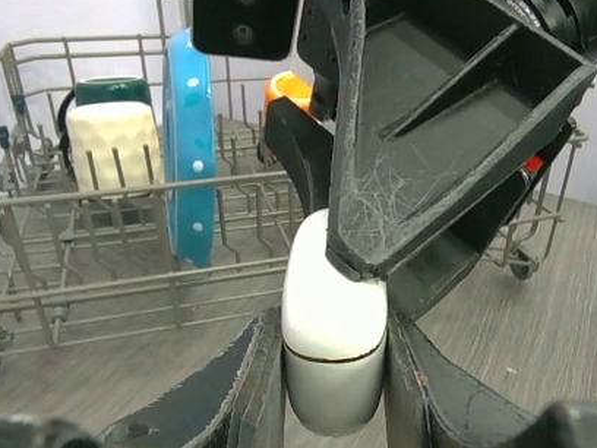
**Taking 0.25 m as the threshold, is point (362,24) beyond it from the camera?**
no

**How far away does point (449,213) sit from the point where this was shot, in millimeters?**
approximately 122 mm

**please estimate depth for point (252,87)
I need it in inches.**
approximately 36.5 in

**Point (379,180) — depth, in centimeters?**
approximately 12.4 cm

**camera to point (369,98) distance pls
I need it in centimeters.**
approximately 14.0 cm

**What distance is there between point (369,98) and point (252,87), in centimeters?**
approximately 81.3 cm

